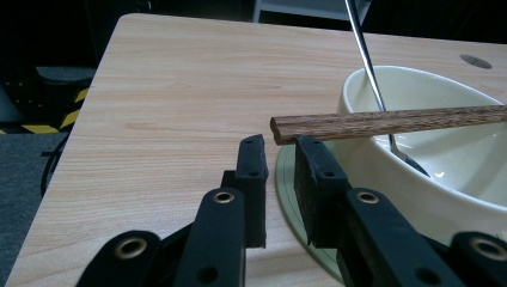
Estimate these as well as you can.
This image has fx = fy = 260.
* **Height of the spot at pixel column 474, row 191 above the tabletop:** 1.1 in
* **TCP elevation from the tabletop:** 2.5 in
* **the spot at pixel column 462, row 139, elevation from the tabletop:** 1.7 in
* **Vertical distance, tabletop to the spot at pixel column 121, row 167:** 0.0 in
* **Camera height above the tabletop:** 5.7 in
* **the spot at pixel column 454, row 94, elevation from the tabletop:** 2.5 in
